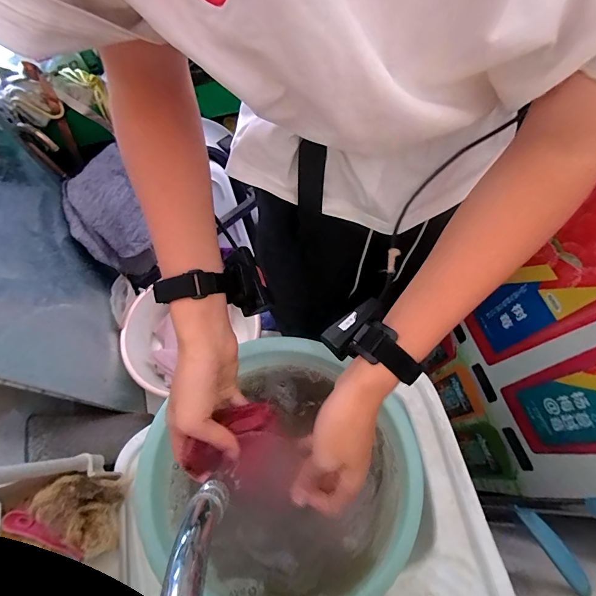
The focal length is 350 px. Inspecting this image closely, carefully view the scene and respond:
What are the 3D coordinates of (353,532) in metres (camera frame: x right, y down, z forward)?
(0.067, 0.282, 0.422)

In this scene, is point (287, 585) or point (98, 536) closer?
point (287, 585)

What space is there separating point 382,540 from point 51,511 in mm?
420

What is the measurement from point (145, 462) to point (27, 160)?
663 mm

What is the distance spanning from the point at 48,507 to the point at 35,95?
30.22 inches

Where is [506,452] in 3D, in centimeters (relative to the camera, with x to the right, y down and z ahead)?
(41.3, 30.6, 69.4)

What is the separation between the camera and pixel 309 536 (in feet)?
1.395

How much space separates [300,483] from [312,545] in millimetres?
146

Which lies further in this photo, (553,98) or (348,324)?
(348,324)

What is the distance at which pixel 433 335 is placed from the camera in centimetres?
30.0

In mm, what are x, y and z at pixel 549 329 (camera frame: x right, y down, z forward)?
(367, 46, 511)

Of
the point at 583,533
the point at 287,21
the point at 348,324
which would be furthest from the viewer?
the point at 583,533

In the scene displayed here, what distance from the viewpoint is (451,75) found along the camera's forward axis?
0.839 ft

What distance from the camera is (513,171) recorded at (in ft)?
0.899

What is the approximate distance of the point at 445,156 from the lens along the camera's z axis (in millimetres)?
402

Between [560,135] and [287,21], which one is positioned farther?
[560,135]

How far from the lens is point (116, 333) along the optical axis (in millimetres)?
850

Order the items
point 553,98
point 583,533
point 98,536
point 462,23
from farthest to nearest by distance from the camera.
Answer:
point 583,533 > point 98,536 > point 553,98 > point 462,23

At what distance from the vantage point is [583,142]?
0.829 feet

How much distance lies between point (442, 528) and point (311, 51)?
56.4cm

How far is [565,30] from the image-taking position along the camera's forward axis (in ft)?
0.732

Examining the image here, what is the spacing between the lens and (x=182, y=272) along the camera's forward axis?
12.69 inches

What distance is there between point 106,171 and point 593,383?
938mm
